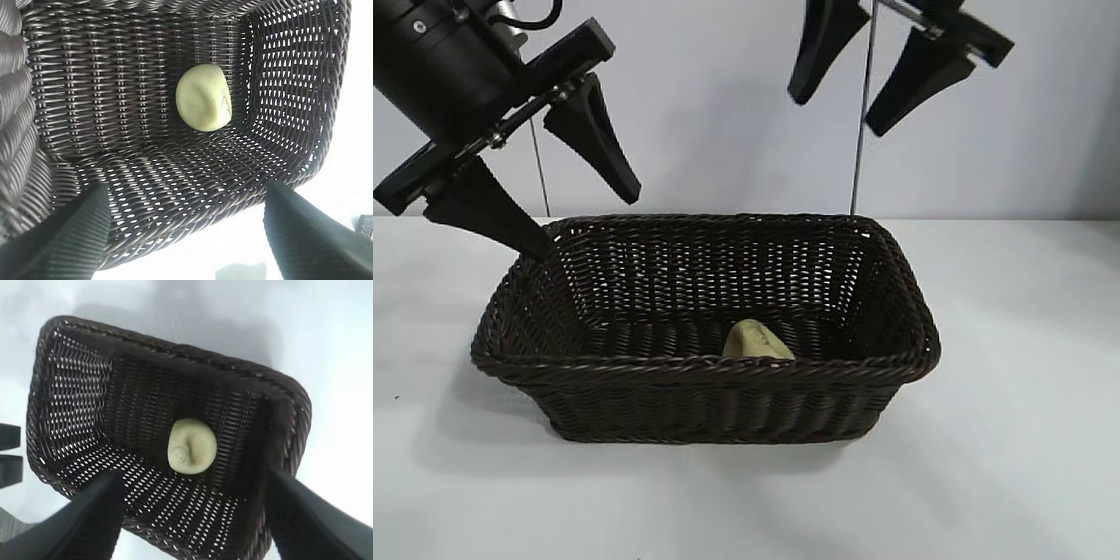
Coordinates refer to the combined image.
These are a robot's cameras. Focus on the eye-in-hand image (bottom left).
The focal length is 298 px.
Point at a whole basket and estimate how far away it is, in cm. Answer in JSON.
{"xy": [76, 379], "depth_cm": 35.2}
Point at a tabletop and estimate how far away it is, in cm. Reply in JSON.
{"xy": [326, 350], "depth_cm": 28.9}
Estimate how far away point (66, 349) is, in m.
0.327
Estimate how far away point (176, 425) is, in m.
0.346
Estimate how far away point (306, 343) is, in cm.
29.5
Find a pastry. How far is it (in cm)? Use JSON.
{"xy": [192, 446], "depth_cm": 33.8}
